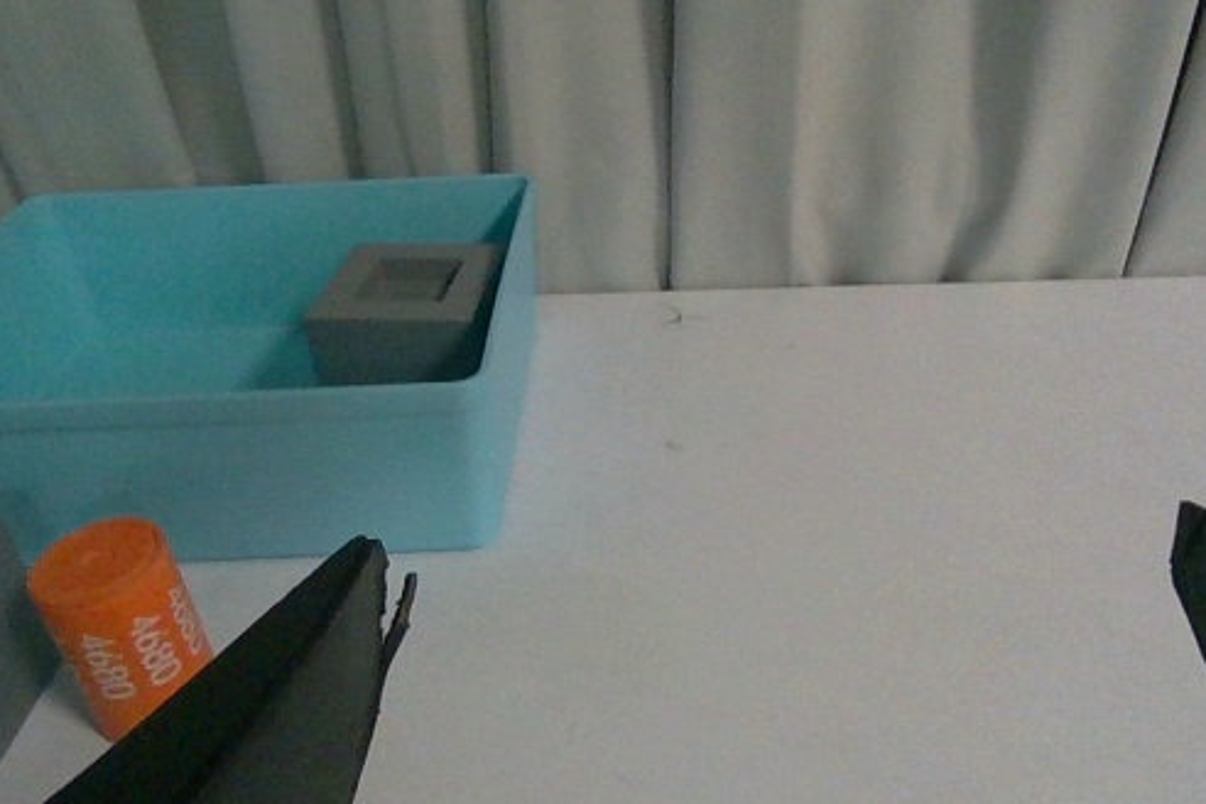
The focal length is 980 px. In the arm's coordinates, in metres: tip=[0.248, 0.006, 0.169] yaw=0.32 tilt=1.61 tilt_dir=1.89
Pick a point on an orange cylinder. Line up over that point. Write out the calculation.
Orange cylinder: pixel (109, 589)
Where the gripper would land: below the picture
Error right in the picture ≈ -0.213 m
Error up in the picture ≈ 0.187 m
Picture right, in the arm's axes = (cos(yaw), sin(yaw)) = (cos(0.32), sin(0.32)) = (0.949, 0.315)
Picture up, in the arm's axes = (-sin(yaw), cos(yaw)) = (-0.315, 0.949)
Move = error right · picture right + error up · picture up = -0.213 · (0.949, 0.315) + 0.187 · (-0.315, 0.949) = (-0.261, 0.110) m
Target = tip + move = (0.248, 0.006) + (-0.261, 0.110) = (-0.013, 0.116) m
Distance to move = √((-0.261)² + 0.110²) = 0.283 m
Lined up before the move (within 0.02 m)? 0.283 ≥ 0.02, so no
